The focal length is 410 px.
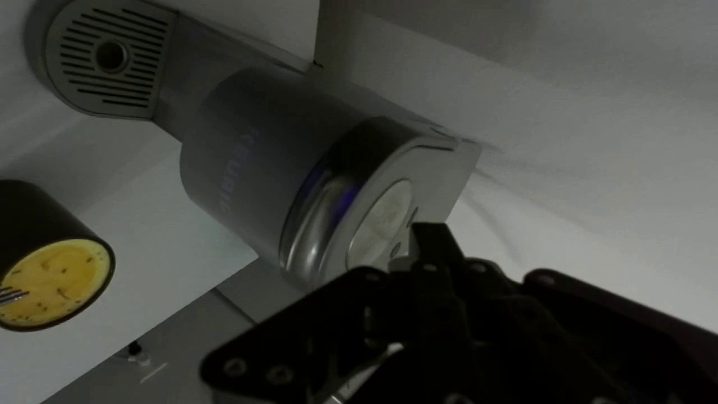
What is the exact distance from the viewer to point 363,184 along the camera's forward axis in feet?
0.68

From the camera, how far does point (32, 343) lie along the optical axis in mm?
480

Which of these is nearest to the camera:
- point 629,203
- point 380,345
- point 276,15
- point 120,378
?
point 380,345

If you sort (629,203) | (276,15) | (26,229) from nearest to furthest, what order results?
(26,229) < (276,15) < (629,203)

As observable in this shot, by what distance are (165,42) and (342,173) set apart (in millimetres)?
270

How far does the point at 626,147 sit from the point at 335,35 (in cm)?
54.3

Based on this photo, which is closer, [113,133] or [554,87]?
[113,133]

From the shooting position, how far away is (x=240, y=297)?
3.360ft

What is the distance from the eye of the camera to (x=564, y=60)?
1.937 ft

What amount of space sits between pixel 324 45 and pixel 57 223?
2.021 ft

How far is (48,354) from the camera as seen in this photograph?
0.51 m

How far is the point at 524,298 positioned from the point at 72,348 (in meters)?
0.62

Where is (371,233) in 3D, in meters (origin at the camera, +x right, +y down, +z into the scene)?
(0.006, 0.017, 0.238)

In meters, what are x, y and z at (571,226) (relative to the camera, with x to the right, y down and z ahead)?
(0.338, 0.036, 0.660)

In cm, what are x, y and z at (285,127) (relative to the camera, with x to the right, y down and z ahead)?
(-4.3, -4.4, 23.4)

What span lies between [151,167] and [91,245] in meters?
0.14

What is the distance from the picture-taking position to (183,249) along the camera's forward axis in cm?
61.4

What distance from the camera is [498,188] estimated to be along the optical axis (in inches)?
27.70

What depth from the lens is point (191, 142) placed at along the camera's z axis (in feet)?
0.80

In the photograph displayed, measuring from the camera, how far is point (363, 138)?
0.23 m

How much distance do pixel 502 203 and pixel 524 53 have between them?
0.24m
